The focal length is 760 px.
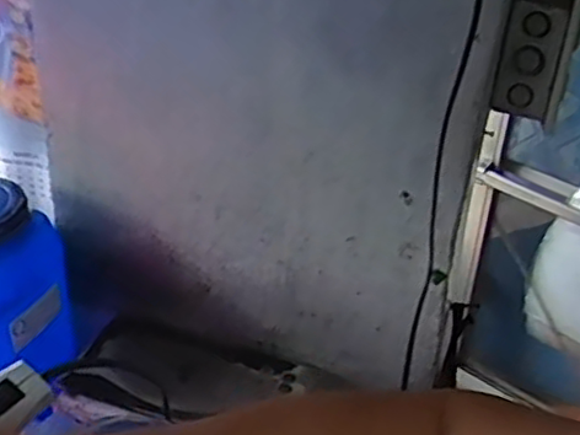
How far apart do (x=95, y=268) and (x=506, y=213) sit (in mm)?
1270

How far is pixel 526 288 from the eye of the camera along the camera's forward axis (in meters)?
1.839

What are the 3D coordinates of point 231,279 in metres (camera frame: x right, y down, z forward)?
(-0.061, 0.065, 0.801)

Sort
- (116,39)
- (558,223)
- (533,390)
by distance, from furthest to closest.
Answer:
(533,390) → (558,223) → (116,39)

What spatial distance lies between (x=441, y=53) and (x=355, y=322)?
30.2 centimetres

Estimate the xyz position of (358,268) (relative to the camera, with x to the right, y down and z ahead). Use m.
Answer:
(0.067, 0.050, 0.740)

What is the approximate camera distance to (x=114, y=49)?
70.6 centimetres

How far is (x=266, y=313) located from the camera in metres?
0.811

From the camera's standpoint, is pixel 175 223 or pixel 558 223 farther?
pixel 558 223

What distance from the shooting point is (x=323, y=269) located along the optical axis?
75.6cm

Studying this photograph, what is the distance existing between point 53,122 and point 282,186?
0.809ft

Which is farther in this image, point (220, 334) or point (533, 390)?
point (533, 390)

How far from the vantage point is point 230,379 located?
0.795 m

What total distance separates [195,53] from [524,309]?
55.07 inches

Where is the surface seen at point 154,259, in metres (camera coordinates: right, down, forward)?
(-0.146, 0.046, 0.826)

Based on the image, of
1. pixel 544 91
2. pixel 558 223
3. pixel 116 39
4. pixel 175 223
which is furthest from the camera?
pixel 558 223

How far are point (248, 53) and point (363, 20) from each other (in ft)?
0.384

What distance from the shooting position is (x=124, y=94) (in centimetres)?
72.6

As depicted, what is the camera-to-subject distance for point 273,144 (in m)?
0.702

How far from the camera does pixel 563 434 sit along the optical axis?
0.379 metres

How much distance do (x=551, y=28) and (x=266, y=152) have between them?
27.3cm

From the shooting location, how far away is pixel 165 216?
31.13 inches
